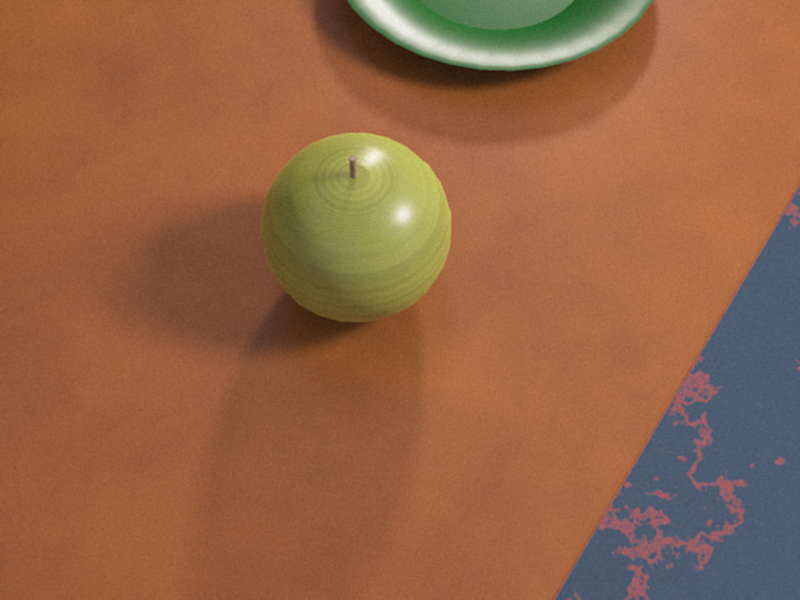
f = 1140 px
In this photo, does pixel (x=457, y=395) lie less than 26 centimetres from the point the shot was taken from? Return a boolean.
False

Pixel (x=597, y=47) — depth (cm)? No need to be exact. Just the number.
49

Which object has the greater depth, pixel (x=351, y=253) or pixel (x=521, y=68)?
pixel (x=521, y=68)

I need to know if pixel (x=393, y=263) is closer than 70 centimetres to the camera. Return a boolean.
True

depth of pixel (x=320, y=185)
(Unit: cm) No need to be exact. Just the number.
39

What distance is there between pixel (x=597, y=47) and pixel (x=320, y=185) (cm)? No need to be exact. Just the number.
16

